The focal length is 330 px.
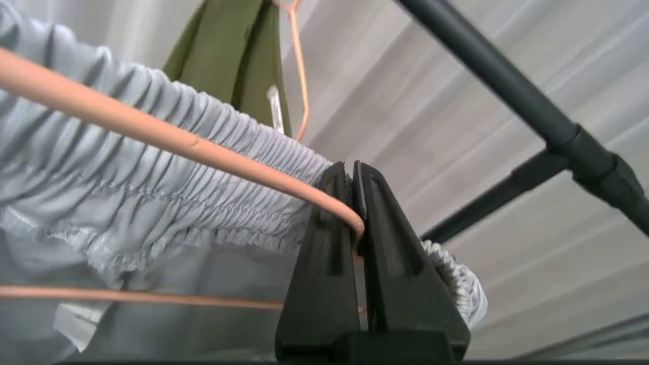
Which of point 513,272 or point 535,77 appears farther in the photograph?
point 513,272

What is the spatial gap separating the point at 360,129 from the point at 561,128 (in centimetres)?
69.4

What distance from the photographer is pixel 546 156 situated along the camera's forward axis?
28.6 cm

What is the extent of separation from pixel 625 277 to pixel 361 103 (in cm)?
94.8

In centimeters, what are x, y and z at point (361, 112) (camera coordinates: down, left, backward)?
(-19.6, -11.4, -91.6)

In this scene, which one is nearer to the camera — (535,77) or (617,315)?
(535,77)

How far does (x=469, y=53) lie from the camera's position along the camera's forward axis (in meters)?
0.260

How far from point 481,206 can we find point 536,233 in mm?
817

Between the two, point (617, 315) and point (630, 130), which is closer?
point (630, 130)

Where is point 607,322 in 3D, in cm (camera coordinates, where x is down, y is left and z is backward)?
(46.9, -95.1, -105.2)

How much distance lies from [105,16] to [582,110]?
4.436ft

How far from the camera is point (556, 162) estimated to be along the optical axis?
28.2cm

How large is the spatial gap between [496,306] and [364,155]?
75.8 cm

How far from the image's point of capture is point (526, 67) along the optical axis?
29.20 inches

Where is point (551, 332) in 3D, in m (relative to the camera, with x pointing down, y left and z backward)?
(0.543, -0.831, -1.150)

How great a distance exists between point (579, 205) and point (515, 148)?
0.259m

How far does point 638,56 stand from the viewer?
2.240 feet

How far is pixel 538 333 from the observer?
1.169 metres

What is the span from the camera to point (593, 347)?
41.34 inches

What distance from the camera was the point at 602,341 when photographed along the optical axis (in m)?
1.044

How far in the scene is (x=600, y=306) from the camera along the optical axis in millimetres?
1034
